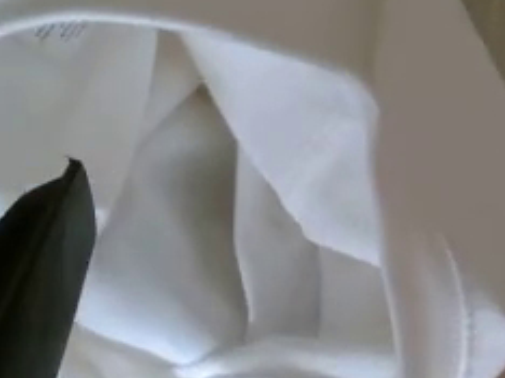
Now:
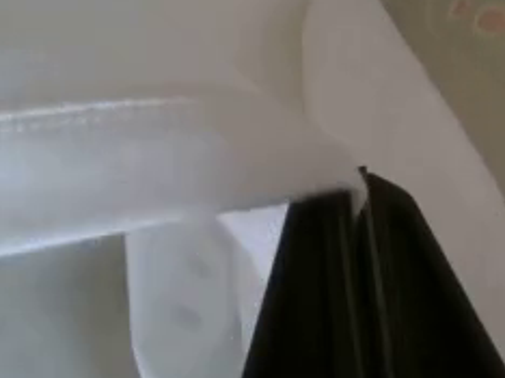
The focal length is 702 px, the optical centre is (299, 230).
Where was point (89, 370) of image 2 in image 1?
[200, 256]
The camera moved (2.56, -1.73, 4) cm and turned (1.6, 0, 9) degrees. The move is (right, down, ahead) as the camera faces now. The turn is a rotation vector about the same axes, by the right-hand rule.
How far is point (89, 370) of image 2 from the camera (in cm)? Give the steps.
Match in image 1: (200, 256)
Lens distortion: small
With the camera's turn undone = (200, 256) rotated by (-1.6, 0, -9) degrees = (207, 291)
Parallax in x = 207 - 89 = 118 px
Pixels from centre = 207 - 299 = -92 px
Depth = (focal length * move right - pixels from centre * move ahead) / parallax = (702 * 2.56 - (-92) * 4) / 118 = (1797.12 - (-368)) / 118 = 2165.12 / 118 = 18.3 cm
